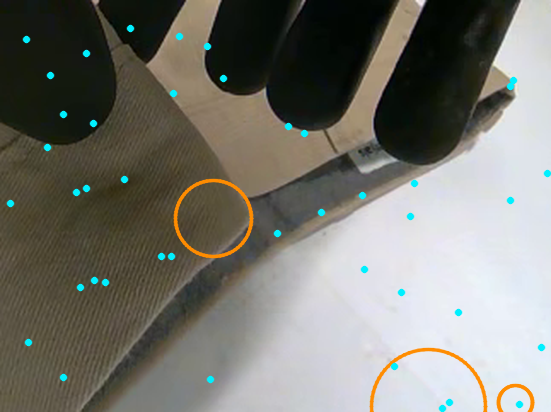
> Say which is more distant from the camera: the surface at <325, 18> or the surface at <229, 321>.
The surface at <229, 321>.
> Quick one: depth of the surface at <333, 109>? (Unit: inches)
5.0 inches.
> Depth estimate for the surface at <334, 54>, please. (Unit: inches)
4.9 inches.
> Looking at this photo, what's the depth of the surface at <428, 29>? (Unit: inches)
4.5 inches.
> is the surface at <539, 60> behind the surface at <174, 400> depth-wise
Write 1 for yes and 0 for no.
1
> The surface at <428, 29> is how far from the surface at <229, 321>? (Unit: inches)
4.7 inches.
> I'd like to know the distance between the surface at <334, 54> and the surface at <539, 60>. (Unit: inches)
17.5 inches.
